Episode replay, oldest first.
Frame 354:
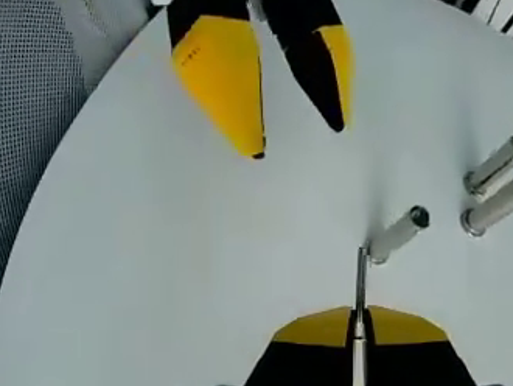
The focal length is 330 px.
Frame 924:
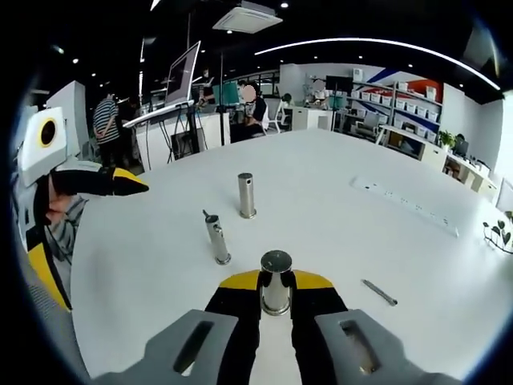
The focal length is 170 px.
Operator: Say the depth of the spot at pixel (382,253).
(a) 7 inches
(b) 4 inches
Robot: (a) 7 inches
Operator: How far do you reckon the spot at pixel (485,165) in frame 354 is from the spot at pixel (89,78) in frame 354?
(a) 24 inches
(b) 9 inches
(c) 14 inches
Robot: (c) 14 inches
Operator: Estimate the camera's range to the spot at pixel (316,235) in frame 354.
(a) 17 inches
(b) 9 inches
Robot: (b) 9 inches
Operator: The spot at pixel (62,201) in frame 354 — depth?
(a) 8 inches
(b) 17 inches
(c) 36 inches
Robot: (a) 8 inches
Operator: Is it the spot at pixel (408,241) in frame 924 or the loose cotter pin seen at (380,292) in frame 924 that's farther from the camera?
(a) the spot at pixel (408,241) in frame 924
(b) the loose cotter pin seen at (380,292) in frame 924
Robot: (a) the spot at pixel (408,241) in frame 924
